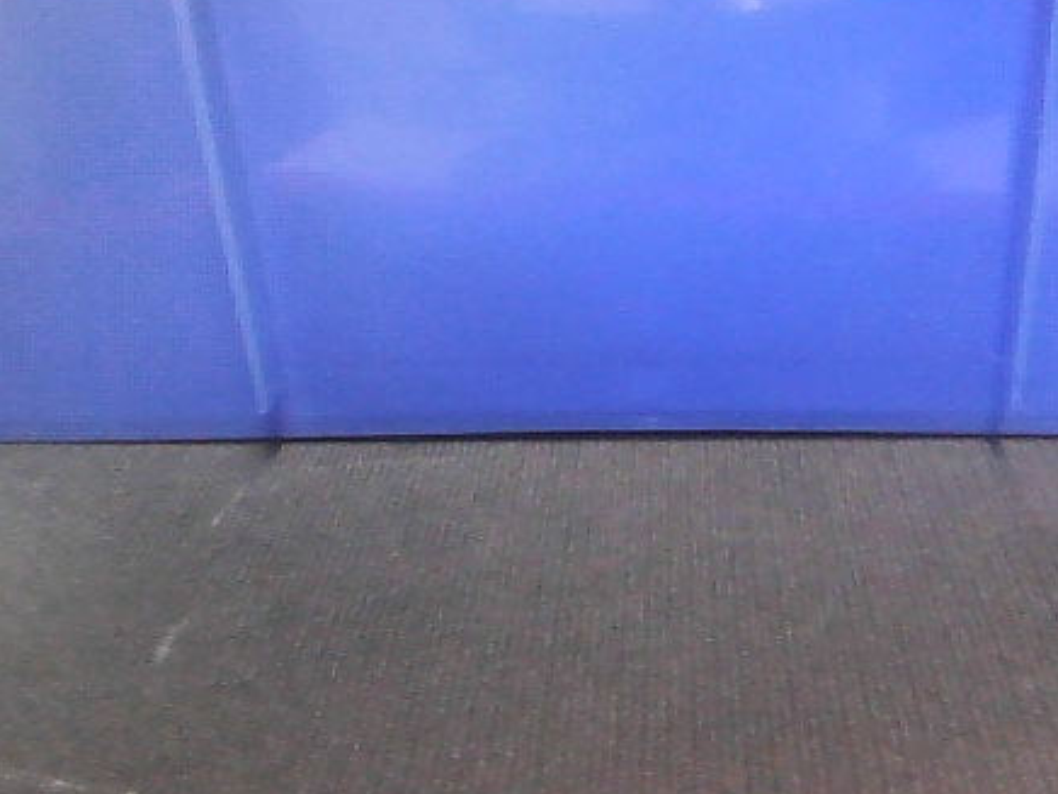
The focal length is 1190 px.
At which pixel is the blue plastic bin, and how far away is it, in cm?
(882, 71), 27.4 cm
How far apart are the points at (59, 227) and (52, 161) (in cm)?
1.8
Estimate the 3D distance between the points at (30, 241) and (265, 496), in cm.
8.7
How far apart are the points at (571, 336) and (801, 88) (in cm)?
8.8
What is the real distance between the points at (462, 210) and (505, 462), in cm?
7.3
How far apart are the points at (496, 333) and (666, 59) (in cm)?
8.6
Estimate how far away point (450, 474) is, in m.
0.314
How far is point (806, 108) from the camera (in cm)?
27.7
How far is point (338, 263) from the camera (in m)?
0.300
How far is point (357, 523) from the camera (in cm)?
29.5
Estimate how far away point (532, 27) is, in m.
0.271
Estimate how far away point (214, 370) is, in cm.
31.6
